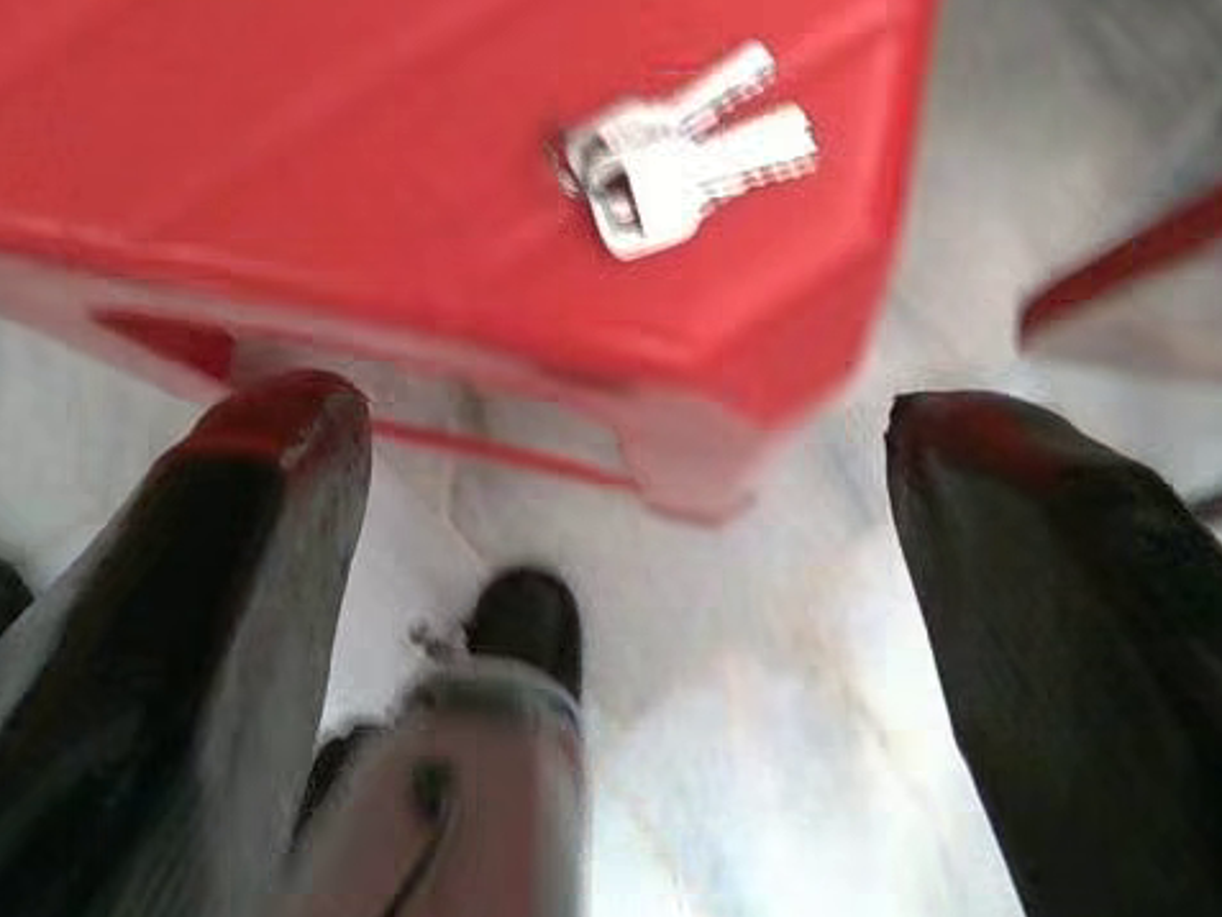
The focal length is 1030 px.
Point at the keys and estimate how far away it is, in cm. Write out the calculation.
Pixel: (685, 160)
Edges: (591, 205), (793, 104)
Size in pixels = √((793 − 591)² + (205 − 104)²) = 226 px
Real size ≈ 5.3 cm
Distance = focal length × real size ÷ size in pixels = 1030 × 5.3 ÷ 226 = 24.2 cm
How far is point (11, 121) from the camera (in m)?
0.25
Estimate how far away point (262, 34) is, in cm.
24.4
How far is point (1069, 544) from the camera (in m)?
0.07
